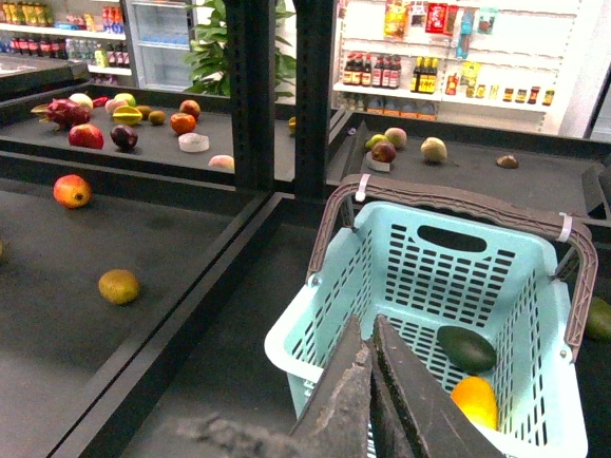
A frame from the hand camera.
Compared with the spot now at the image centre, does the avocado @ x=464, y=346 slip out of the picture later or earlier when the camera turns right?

Later.

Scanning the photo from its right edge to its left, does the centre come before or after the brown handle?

After.

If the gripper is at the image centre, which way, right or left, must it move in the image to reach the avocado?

Right.

